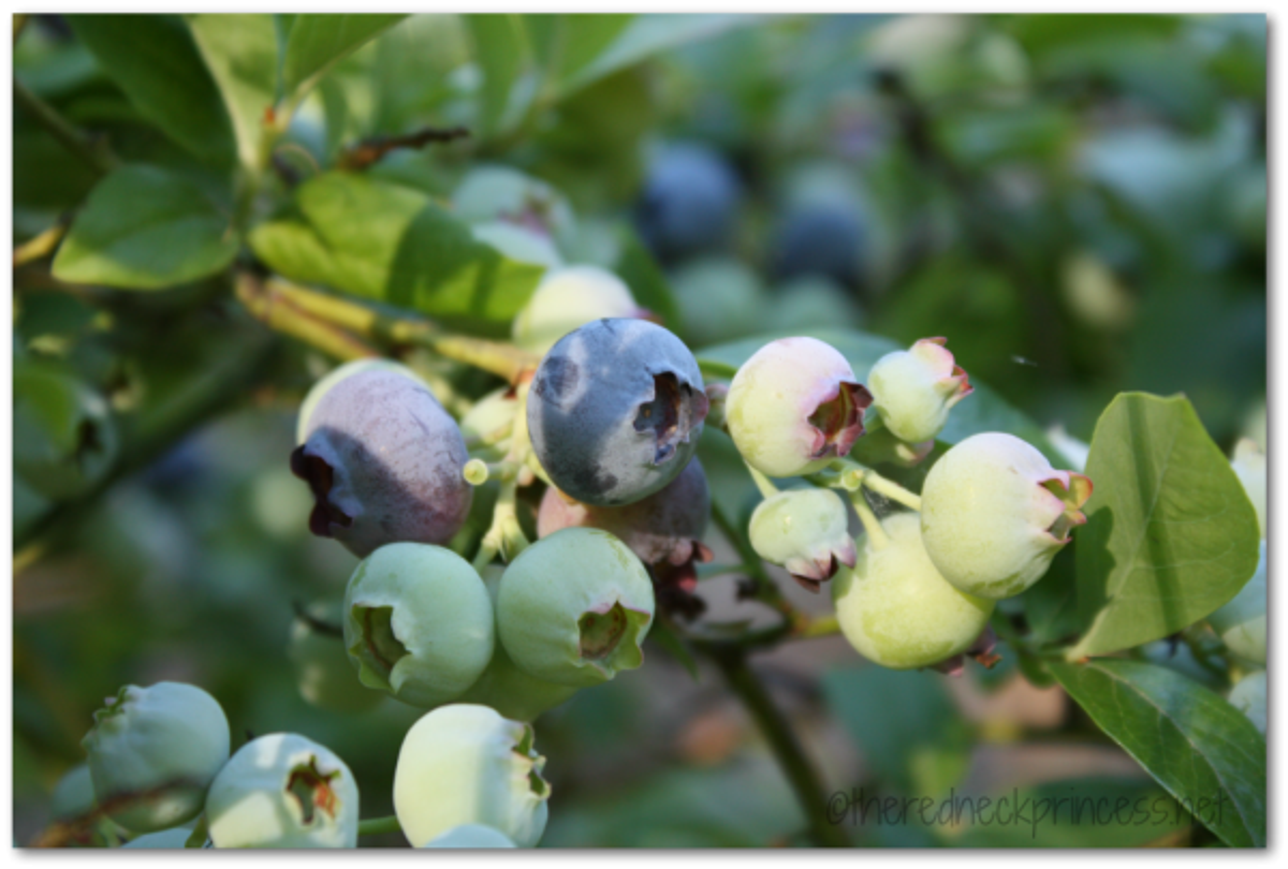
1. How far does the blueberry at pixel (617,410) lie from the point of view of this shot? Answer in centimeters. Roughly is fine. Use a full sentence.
The z-distance from the camera to the blueberry at pixel (617,410) is 11 cm.
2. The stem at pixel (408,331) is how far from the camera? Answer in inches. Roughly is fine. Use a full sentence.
The stem at pixel (408,331) appears at a camera distance of 5 in.
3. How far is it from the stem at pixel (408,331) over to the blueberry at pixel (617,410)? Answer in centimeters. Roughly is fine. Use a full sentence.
The direct distance between the stem at pixel (408,331) and the blueberry at pixel (617,410) works out to 3 cm.
